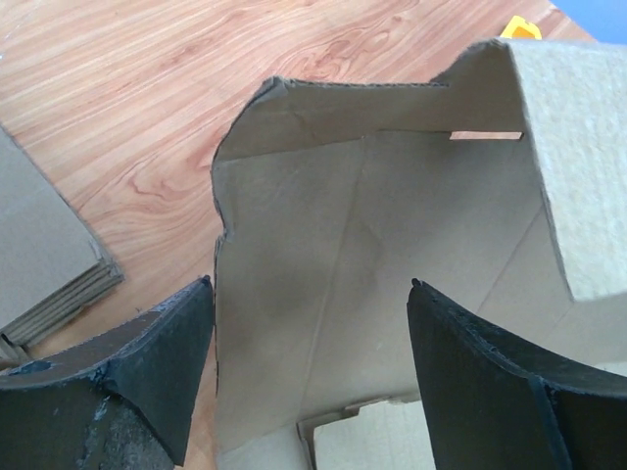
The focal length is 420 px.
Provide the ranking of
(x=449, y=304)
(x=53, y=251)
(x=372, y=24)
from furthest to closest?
(x=372, y=24)
(x=53, y=251)
(x=449, y=304)

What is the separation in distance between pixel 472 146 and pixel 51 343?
22.3cm

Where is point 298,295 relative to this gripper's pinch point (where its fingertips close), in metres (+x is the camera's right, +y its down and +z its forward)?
(-0.005, 0.004, 0.013)

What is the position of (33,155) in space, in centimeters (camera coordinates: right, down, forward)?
(-17.2, -4.9, 26.0)

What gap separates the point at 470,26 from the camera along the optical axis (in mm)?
479

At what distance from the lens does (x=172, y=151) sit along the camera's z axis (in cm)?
29.1

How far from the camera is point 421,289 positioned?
0.134m

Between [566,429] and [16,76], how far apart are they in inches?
13.63

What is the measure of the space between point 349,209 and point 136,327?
75 millimetres

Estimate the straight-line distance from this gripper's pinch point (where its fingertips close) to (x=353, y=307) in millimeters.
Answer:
38

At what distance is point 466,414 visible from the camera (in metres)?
0.094

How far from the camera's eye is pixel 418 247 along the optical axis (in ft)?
0.539

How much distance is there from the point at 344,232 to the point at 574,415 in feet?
0.322

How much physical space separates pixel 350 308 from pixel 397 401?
0.114m

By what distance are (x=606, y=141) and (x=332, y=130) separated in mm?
65

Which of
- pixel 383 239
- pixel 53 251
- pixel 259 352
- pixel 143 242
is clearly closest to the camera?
pixel 383 239

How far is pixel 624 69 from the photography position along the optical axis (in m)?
0.102

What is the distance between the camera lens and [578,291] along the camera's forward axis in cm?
8.5

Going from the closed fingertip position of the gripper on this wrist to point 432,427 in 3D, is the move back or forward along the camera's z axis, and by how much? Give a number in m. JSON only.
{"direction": "back", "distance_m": 0.030}

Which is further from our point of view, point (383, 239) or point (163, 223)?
point (163, 223)

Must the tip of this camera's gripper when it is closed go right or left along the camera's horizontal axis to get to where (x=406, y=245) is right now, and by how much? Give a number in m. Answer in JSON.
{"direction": "right", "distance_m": 0.036}

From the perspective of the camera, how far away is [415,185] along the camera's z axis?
5.63 inches

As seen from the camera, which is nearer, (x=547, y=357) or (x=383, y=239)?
(x=547, y=357)

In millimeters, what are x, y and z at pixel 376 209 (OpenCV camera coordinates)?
(22, -9, 145)

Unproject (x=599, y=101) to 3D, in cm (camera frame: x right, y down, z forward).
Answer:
(6.6, -3.1, 9.6)

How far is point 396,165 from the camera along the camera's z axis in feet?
0.443

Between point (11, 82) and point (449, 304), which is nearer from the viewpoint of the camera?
point (449, 304)
